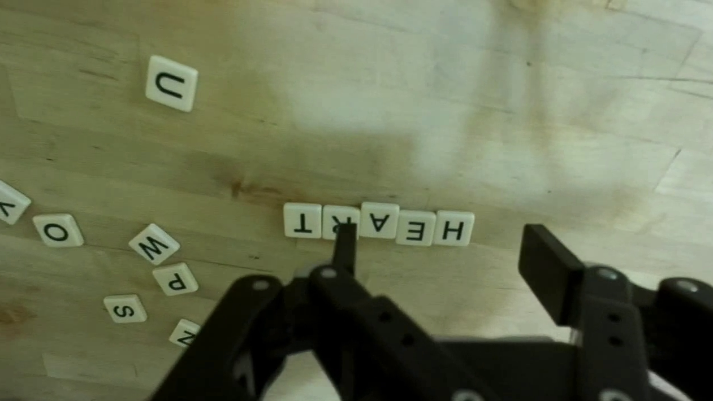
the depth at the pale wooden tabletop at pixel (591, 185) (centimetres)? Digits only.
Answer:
19.7
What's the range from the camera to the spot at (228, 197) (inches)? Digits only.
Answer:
8.1
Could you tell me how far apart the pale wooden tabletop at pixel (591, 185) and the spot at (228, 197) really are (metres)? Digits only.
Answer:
0.176
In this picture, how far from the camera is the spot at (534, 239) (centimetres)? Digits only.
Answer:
15.4
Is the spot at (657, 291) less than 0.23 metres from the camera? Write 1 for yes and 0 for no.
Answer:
1
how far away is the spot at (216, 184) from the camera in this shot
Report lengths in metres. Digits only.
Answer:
0.202
